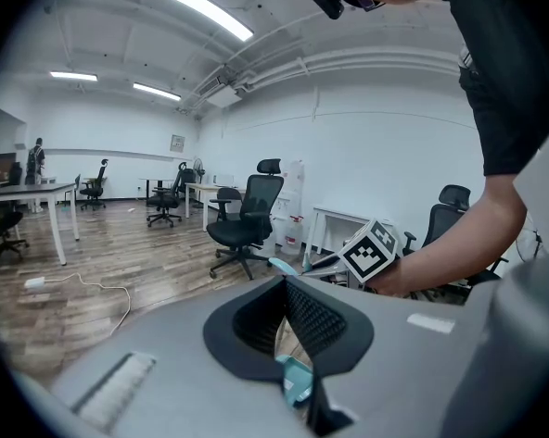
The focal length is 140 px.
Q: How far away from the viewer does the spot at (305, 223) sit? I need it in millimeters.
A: It's 2188 mm away.
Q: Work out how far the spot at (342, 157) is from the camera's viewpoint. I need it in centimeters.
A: 170.8 cm, roughly.
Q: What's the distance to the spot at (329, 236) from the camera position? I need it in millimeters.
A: Depth: 1959 mm.
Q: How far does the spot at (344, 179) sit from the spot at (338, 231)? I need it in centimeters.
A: Around 74.8 cm.
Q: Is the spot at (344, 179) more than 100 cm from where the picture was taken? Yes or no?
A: Yes
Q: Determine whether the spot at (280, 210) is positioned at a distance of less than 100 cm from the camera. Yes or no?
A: No
